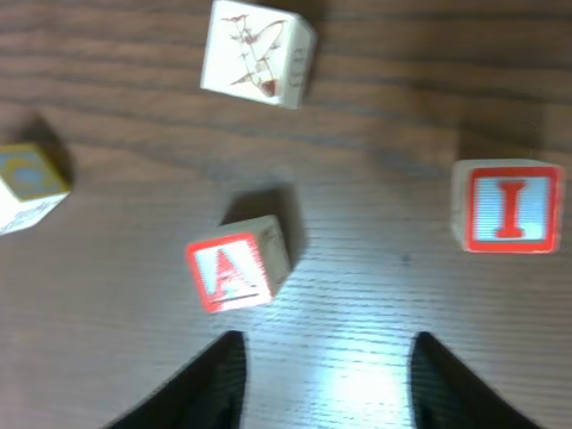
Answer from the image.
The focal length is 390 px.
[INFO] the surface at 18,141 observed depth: 20.3 cm.
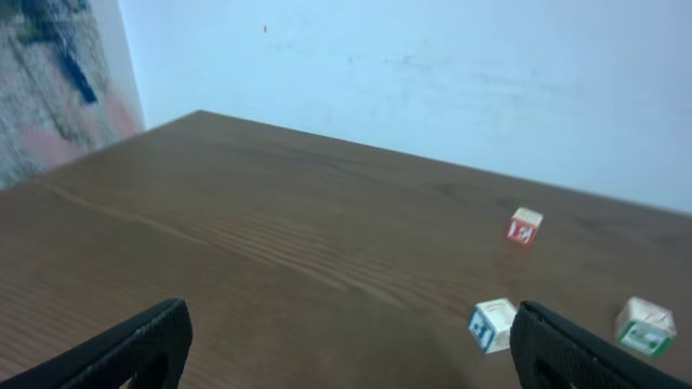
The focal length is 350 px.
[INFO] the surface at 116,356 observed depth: 6.8 cm.
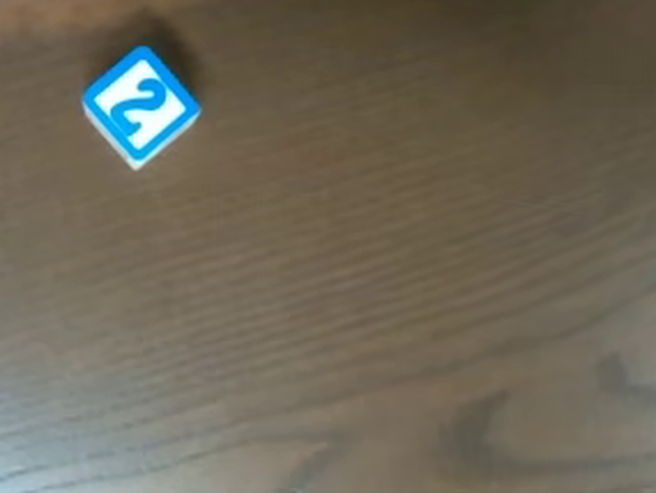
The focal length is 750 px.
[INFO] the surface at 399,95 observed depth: 31.2 cm.
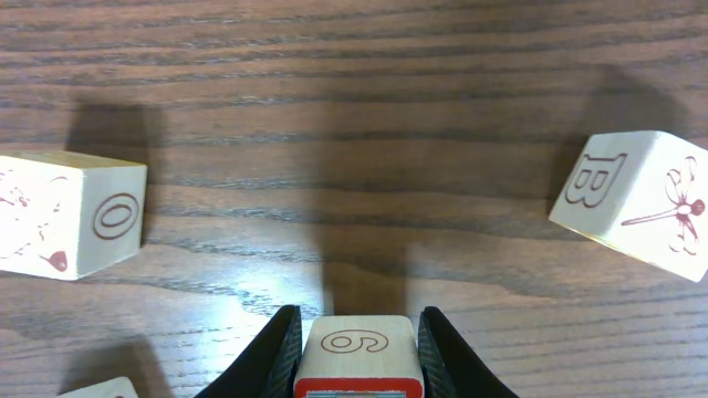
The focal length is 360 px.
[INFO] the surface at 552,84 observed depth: 11.4 cm.
